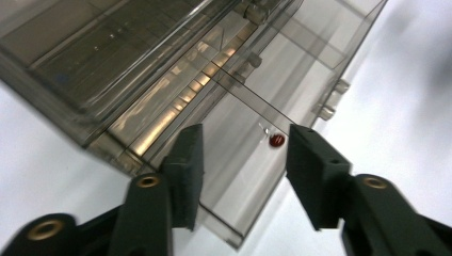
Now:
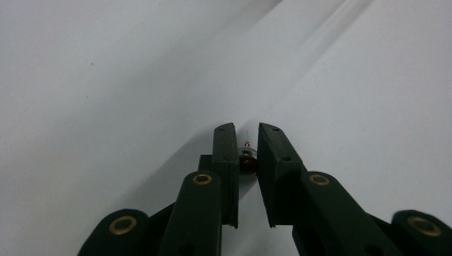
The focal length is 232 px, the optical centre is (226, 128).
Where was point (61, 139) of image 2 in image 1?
out of view
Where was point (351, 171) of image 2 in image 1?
out of view
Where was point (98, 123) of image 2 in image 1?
out of view
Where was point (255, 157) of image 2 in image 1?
on the gripper
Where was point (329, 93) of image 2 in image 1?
out of view
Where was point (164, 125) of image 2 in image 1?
out of view
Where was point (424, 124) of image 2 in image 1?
out of view
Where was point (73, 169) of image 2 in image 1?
out of view
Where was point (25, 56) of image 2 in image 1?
out of view
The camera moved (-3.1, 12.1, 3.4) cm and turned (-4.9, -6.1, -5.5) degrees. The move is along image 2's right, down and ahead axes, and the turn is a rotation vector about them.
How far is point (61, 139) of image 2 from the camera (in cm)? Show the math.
Match in image 1: out of view, so can't triangulate
Estimated depth ≈ 11.6 cm
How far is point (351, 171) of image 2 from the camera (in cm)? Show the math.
Match in image 1: out of view, so can't triangulate
Estimated depth ≈ 12.3 cm
